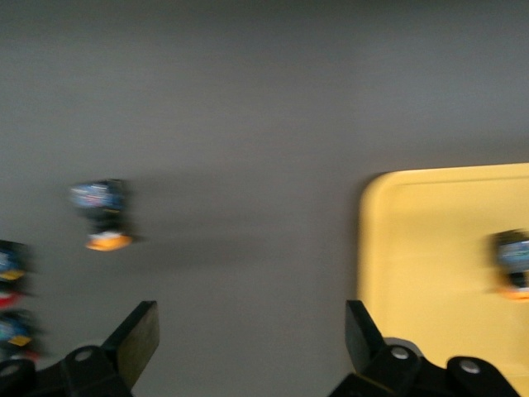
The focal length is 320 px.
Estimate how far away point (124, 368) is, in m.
0.117
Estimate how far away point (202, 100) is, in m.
0.344
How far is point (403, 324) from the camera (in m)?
0.419
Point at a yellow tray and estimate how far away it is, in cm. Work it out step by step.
Location: (431, 280)
Endpoints: (359, 279), (502, 279)
Size in pixels = 502 - 359 = 143 px
True size ≈ 17.8 cm
Distance from the camera = focal length × true size / size in pixels = 320 × 17.8 / 143 = 39.8 cm
